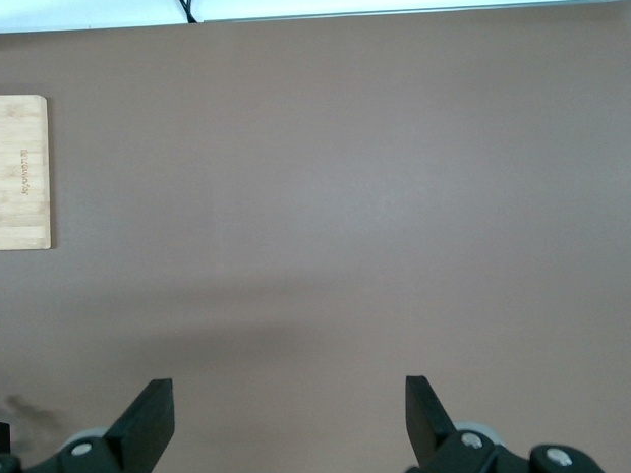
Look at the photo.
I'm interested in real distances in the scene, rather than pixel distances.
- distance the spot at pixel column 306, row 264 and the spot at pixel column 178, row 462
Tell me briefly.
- Around 14.9 inches.
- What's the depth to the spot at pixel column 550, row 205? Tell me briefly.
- Estimated at 24.3 inches.
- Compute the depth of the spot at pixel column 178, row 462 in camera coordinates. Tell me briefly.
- 24.5 inches, roughly.
